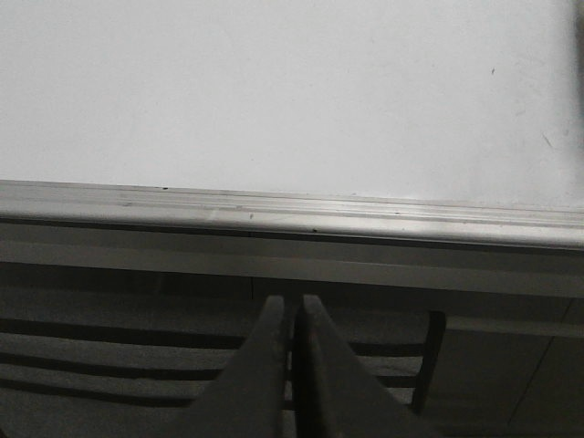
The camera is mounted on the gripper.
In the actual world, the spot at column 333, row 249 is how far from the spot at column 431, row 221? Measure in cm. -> 5cm.
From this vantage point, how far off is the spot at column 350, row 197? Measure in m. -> 0.24m.
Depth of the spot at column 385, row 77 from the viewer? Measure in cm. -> 24cm.
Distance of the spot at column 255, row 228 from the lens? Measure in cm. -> 24cm.
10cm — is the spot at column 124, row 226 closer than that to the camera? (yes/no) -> No.
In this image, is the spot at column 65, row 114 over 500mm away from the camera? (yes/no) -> No.
